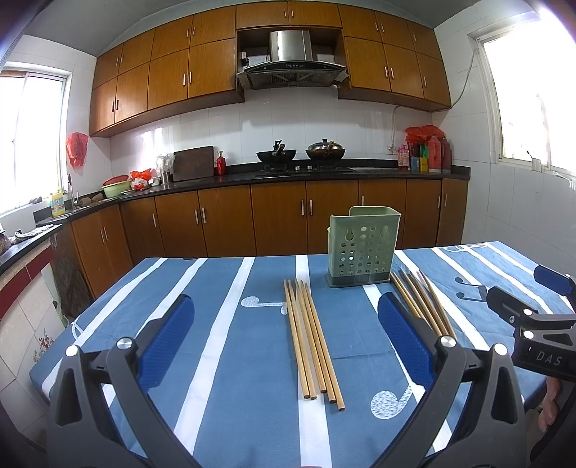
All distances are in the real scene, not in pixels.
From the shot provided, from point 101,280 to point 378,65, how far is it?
2.76 meters

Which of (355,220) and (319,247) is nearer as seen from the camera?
(355,220)

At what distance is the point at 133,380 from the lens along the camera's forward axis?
0.149 feet

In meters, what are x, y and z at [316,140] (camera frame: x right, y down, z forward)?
(0.269, -0.866, 1.902)

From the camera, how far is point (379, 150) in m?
1.94

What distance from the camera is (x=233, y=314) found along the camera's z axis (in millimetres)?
347

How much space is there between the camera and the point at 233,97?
156.7 centimetres

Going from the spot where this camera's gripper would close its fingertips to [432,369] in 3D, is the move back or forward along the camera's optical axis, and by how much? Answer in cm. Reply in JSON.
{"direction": "back", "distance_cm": 7.4}

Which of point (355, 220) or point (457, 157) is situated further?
point (457, 157)

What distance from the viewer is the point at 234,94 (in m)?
1.52

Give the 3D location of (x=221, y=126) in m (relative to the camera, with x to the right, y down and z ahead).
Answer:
(-0.614, -1.014, 1.824)

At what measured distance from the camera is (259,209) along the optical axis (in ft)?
4.95

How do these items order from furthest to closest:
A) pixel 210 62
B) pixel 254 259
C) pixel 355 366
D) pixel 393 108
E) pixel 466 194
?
1. pixel 393 108
2. pixel 466 194
3. pixel 210 62
4. pixel 254 259
5. pixel 355 366

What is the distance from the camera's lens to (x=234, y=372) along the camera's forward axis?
23.2 cm

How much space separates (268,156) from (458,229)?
1.83 metres

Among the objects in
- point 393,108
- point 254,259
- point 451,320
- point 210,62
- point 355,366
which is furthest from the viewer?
point 393,108

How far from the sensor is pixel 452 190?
1.50 meters

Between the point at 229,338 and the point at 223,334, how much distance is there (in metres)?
0.01

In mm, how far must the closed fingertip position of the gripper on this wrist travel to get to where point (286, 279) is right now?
330

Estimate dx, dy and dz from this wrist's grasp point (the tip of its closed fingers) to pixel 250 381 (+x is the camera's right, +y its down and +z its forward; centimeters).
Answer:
(-4.3, 14.0, 8.8)

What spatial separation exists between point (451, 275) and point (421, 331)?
0.46 metres

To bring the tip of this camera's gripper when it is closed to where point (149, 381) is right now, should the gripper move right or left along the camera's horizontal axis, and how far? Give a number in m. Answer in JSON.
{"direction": "left", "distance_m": 0.054}

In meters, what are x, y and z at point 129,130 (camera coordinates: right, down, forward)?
(-1.724, -1.133, 1.751)

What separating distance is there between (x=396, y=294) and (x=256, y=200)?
124.6 centimetres

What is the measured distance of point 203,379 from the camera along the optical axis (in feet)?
0.71

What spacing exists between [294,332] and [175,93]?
6.310 feet

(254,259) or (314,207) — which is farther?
(314,207)
